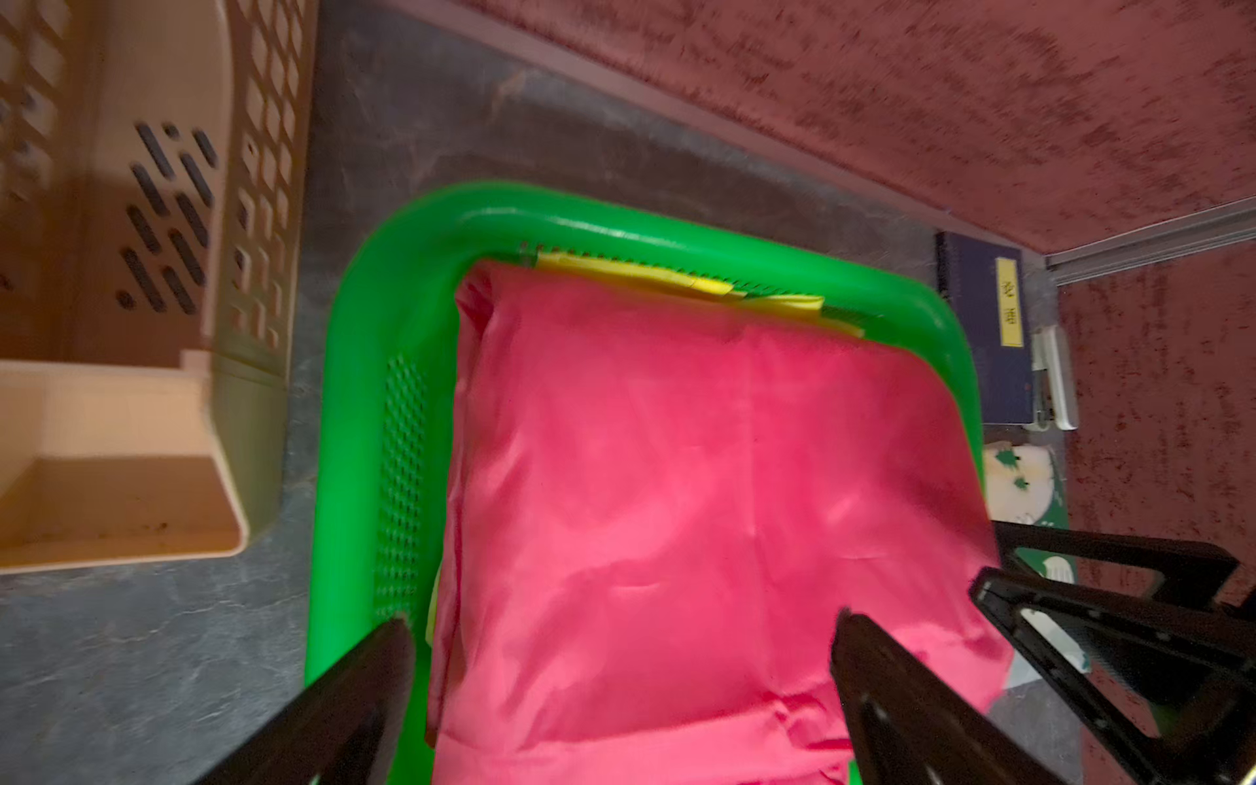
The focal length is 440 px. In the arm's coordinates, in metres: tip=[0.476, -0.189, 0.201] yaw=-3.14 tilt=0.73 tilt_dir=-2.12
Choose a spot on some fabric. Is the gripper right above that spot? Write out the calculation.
Fabric: at (713, 475)
Spot straight below the gripper: (528, 552)
Offset right in the picture ≈ 0.087 m
Offset up in the picture ≈ 0.027 m
Picture right, in the arm's axes = (cos(yaw), sin(yaw)) = (cos(-3.14), sin(-3.14)) = (-1.000, -0.002)
Picture up, in the arm's axes = (-sin(yaw), cos(yaw)) = (0.002, -1.000)
Move = offset right · picture right + offset up · picture up = 0.087 · (-1.000, -0.002) + 0.027 · (0.002, -1.000) = (-0.087, -0.027) m
Target = tip + move = (0.476, -0.189) + (-0.087, -0.027) = (0.389, -0.216) m
Distance to move = √((-0.087)² + (-0.027)²) = 0.091 m
Lined up (within 0.02 m)? 0.091 ≥ 0.02, so no
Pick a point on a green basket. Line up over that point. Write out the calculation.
Green basket: at (394, 314)
Spot straight below the gripper: (528, 552)
Offset right in the picture ≈ -0.053 m
Offset up in the picture ≈ 0.086 m
Picture right, in the arm's axes = (cos(yaw), sin(yaw)) = (cos(-3.14), sin(-3.14)) = (-1.000, -0.002)
Picture up, in the arm's axes = (-sin(yaw), cos(yaw)) = (0.002, -1.000)
Move = offset right · picture right + offset up · picture up = -0.053 · (-1.000, -0.002) + 0.086 · (0.002, -1.000) = (0.053, -0.086) m
Target = tip + move = (0.476, -0.189) + (0.053, -0.086) = (0.529, -0.275) m
Distance to move = √(0.053² + (-0.086)²) = 0.101 m
Lined up to begin with (within 0.02 m)? 0.101 ≥ 0.02, so no
